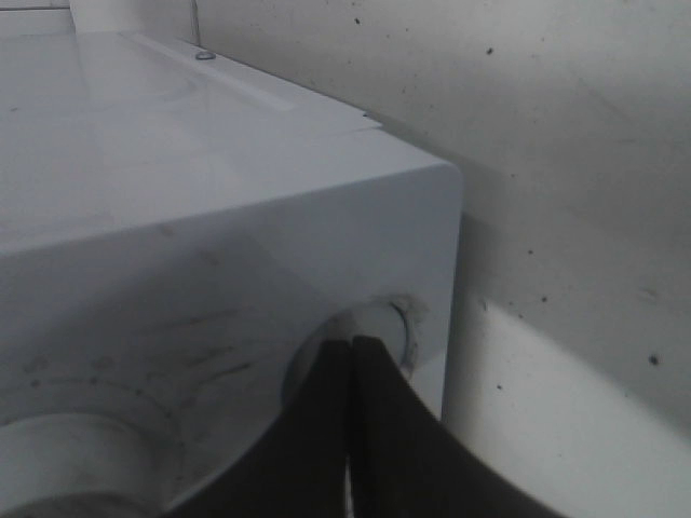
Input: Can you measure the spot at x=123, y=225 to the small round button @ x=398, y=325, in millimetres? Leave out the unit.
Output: 65
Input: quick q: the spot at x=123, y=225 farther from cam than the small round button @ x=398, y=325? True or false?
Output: false
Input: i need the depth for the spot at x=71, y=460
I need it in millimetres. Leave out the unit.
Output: 81
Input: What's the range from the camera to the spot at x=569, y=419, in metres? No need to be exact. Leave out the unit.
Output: 0.13
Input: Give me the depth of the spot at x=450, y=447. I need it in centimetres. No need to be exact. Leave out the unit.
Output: 8
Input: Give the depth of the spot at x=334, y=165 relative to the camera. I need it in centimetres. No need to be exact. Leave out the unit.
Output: 11
